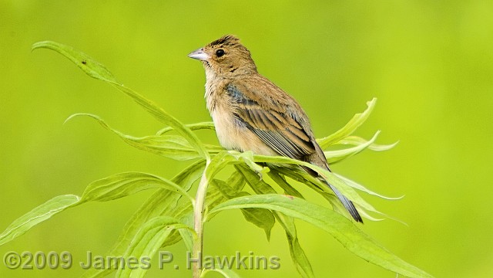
Q: What would you say the width of the bird at pixel x=257, y=110 is?
A: 47 millimetres
Q: How long is the bird at pixel x=257, y=110 please?
A: 137 millimetres
